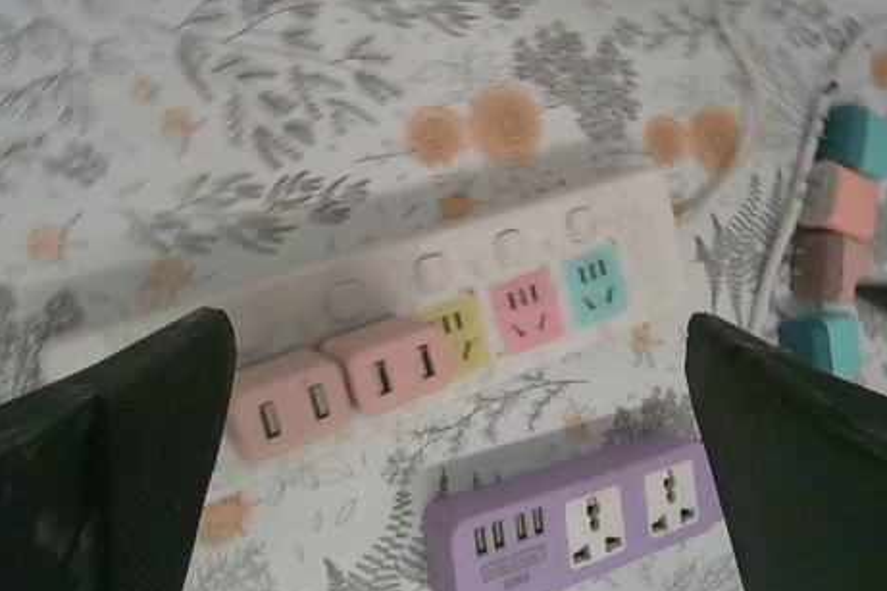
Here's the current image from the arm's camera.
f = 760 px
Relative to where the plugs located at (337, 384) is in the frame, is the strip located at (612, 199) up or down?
up
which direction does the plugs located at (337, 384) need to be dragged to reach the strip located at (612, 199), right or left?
right
